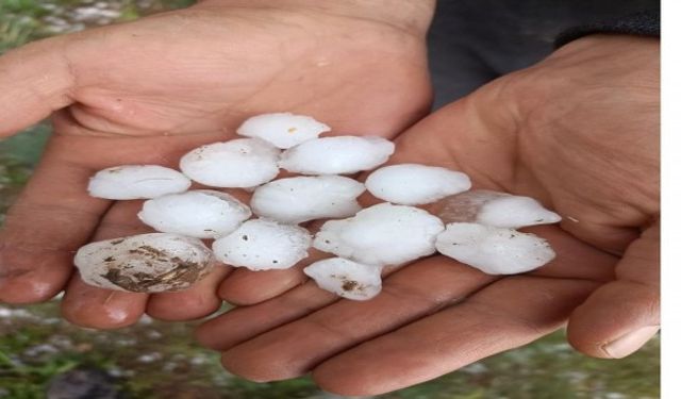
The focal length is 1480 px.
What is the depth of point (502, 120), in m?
0.581
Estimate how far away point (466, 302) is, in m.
0.503
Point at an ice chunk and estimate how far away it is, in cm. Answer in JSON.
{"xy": [145, 263], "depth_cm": 50.1}
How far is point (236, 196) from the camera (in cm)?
55.9
